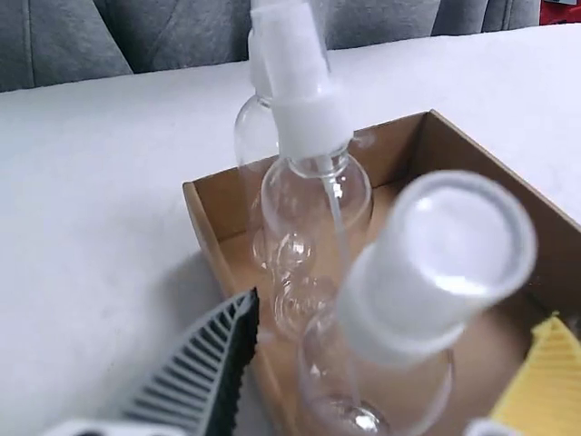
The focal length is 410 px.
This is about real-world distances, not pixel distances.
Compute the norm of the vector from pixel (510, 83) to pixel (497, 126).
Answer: Just about 0.07 m.
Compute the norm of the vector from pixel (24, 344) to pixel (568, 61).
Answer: Just about 0.48 m.
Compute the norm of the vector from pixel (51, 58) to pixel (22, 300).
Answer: Just about 0.23 m.
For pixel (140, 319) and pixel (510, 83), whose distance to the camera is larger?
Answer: That's pixel (510, 83).
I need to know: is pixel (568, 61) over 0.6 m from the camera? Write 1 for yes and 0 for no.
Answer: 0
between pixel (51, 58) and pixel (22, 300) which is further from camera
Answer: That would be pixel (51, 58).
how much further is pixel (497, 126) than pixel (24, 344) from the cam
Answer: By about 0.11 m.
